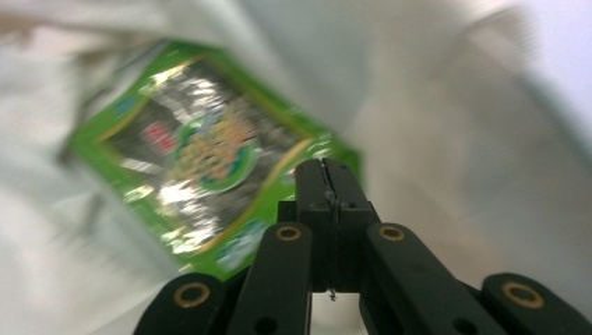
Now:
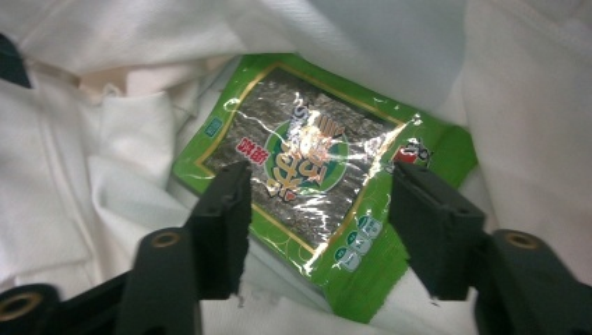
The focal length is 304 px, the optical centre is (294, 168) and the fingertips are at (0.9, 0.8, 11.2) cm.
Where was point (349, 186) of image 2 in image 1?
[248, 190]
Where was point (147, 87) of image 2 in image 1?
[54, 48]
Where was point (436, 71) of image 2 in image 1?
[344, 99]
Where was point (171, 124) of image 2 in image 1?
[77, 94]
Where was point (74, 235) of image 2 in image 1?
out of view
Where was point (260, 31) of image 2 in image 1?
[191, 20]
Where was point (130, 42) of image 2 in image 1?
out of view
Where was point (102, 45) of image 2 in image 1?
out of view
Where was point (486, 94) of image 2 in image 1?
[379, 128]
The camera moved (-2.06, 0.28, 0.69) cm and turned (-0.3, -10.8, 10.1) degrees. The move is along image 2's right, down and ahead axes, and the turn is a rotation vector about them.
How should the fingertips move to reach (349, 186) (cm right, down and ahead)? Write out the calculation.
Same point in image 1: (248, 190)
Lens distortion: small
With the camera's turn undone = (248, 190) rotated by (0.3, 10.8, -10.1) degrees = (310, 191)
Parallax in x = 310 − 349 = -39 px
Pixels from centre = 310 − 294 = 16 px
Depth = (focal length × move right − pixels from centre × move ahead) / parallax = (304 × (-2.06) − 16 × 0.69) / (-39) = (-626.24 − 11.04) / (-39) = -637.28 / (-39) = 16.3 cm
Right of the camera = (x − centre x) × depth / focal length = (349 − 294) × 16.3 / 304 = 2.9 cm
Down from the camera = (y − centre y) × depth / focal length = (186 − 168) × 16.3 / 304 = 1.0 cm
From the fingertips = (right, down, depth) − fingertips = (2.9, 1.0, 16.3) − (0.9, 0.8, 11.2) = (2.0, 0.2, 5.1) cm
Is that point where the fingertips would close? no
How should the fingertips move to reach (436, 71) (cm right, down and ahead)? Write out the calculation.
Same point in image 1: (344, 99)
Lens distortion: small
With the camera's turn undone = (344, 99) rotated by (0.3, 10.8, -10.1) degrees = (391, 81)
Parallax in x = 391 − 436 = -45 px
Pixels from centre = 391 − 294 = 97 px
Depth = (focal length × move right − pixels from centre × move ahead) / parallax = (304 × (-2.06) − 97 × 0.69) / (-45) = (-626.24 − 66.93) / (-45) = -693.17 / (-45) = 15.4 cm
Right of the camera = (x − centre x) × depth / focal length = (436 − 294) × 15.4 / 304 = 7.2 cm
Down from the camera = (y − centre y) × depth / focal length = (71 − 168) × 15.4 / 304 = -4.9 cm
From the fingertips = (right, down, depth) − fingertips = (7.2, -4.9, 15.4) − (0.9, 0.8, 11.2) = (6.3, -5.7, 4.2) cm
Is that point where the fingertips would close? no
